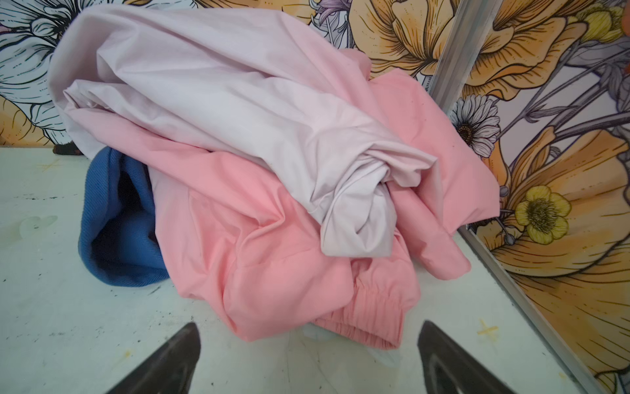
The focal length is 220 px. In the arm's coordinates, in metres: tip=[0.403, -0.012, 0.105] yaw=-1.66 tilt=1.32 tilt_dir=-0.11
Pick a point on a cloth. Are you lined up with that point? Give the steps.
Cloth: at (254, 95)
Where the gripper would land if it went straight down: (298, 392)
Gap right in the image ≈ -0.042 m
Gap up in the image ≈ 0.147 m
Image right, in the arm's axes = (cos(yaw), sin(yaw)) = (cos(-1.66), sin(-1.66)) = (-0.089, -0.996)
Image up, in the arm's axes = (-sin(yaw), cos(yaw)) = (0.996, -0.089)
Move = gap right × image right + gap up × image up = -0.042 × (-0.089, -0.996) + 0.147 × (0.996, -0.089) = (0.150, 0.029) m
Target = tip + move = (0.403, -0.012) + (0.150, 0.029) = (0.553, 0.017) m
Distance to move = √(0.150² + 0.029²) = 0.153 m
Lined up (within 0.02 m)? 0.153 ≥ 0.02, so no
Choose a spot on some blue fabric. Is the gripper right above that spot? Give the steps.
Blue fabric: at (119, 248)
Where the gripper would land if it went straight down: (298, 392)
Gap right in the image ≈ -0.168 m
Gap up in the image ≈ 0.093 m
Image right, in the arm's axes = (cos(yaw), sin(yaw)) = (cos(-1.66), sin(-1.66)) = (-0.089, -0.996)
Image up, in the arm's axes = (-sin(yaw), cos(yaw)) = (0.996, -0.089)
Move = gap right × image right + gap up × image up = -0.168 × (-0.089, -0.996) + 0.093 × (0.996, -0.089) = (0.108, 0.159) m
Target = tip + move = (0.403, -0.012) + (0.108, 0.159) = (0.511, 0.147) m
Distance to move = √(0.108² + 0.159²) = 0.192 m
Lined up (within 0.02 m)? 0.192 ≥ 0.02, so no
